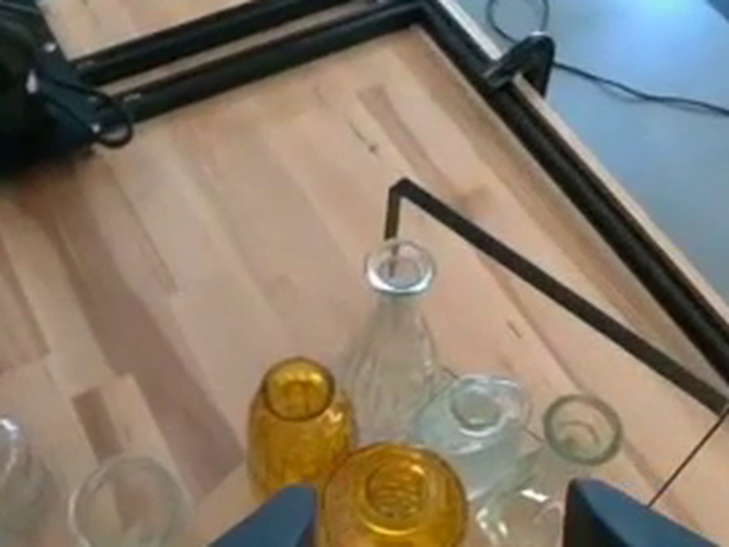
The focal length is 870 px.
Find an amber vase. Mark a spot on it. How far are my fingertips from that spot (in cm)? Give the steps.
Where the fingertips would meet: at (447, 518), depth ≈ 10.9 cm
Amber vase: at (301, 435), depth ≈ 42.8 cm
Forward = object depth - fingertip depth = 42.8 - 10.9 = 31.9 cm
Right of the fingertips ≈ -4.1 cm
Down from the fingertips ≈ 1.4 cm
Straight-line distance = sqrt(forward^2 + right^2 + down^2) = sqrt(31.9^2 + (-4.1)^2 + 1.4^2) = 32.2 cm
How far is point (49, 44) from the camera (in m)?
0.704
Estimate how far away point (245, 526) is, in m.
0.091
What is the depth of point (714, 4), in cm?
217.5
